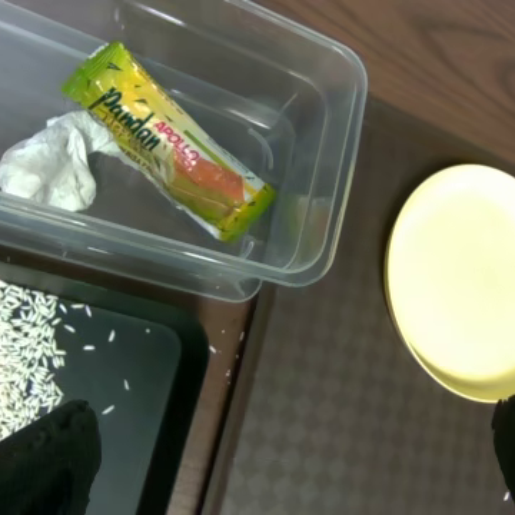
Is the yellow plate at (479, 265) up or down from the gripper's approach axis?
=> down
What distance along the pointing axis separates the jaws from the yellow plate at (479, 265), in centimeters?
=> 27.5 cm
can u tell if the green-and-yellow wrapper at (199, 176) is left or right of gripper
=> left
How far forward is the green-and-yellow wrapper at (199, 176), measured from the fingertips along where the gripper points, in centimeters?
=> 21.8 cm
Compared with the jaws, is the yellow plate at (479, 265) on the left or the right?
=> right
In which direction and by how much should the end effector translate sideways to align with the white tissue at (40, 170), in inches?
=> left: 5.3 in
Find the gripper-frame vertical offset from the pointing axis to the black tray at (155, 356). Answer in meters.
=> down: 0.109 m
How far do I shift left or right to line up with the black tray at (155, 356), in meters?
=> left: 0.086 m
